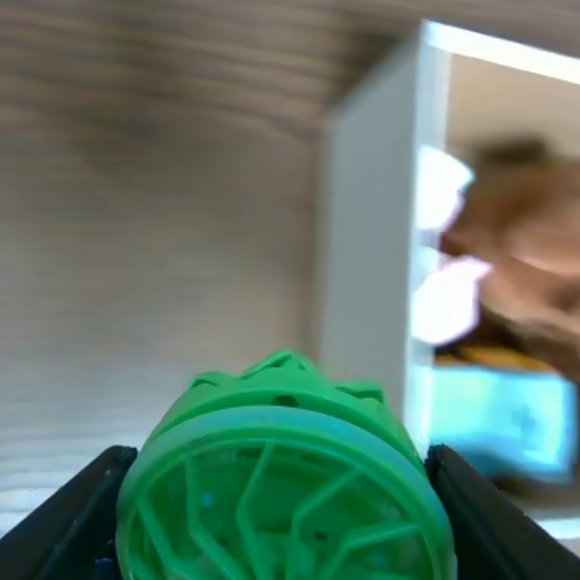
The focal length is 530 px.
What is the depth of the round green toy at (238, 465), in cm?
7.8
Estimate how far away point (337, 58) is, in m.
0.295
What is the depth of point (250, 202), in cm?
27.5
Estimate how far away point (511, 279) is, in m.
0.242
